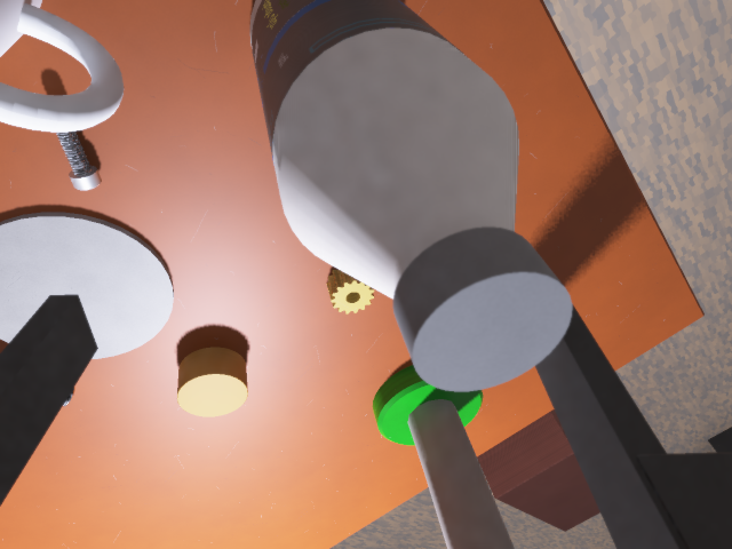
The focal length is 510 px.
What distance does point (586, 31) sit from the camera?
1125 millimetres

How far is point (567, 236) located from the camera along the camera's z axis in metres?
0.348

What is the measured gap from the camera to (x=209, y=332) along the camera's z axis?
0.330 metres

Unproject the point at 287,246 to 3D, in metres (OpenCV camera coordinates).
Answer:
(-0.046, -0.016, 0.301)

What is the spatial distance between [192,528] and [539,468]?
1.600 metres

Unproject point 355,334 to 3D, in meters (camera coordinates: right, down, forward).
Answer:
(-0.008, 0.043, 0.362)

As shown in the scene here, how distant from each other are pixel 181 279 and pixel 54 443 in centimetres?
17.5

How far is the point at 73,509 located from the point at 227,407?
0.194 m

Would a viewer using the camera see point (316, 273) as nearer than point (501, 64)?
No

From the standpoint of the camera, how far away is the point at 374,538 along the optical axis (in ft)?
8.411

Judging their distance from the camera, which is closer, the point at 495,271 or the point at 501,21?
the point at 495,271

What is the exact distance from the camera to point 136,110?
9.19 inches

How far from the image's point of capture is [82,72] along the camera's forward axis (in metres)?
0.219

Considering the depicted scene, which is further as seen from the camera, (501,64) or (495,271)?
(501,64)

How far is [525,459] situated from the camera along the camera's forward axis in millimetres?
1856

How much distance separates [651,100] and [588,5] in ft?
1.099

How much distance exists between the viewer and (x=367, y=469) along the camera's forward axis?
0.486 m
